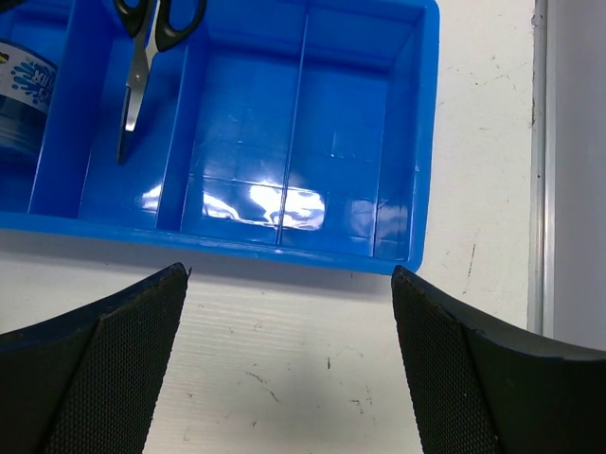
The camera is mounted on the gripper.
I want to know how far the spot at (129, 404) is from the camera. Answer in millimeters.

102

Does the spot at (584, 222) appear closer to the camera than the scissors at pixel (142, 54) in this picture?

no

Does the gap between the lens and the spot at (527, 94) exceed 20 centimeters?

yes

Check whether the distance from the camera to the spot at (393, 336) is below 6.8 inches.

no

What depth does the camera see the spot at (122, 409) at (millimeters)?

99

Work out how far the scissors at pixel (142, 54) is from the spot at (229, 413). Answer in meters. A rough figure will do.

0.28

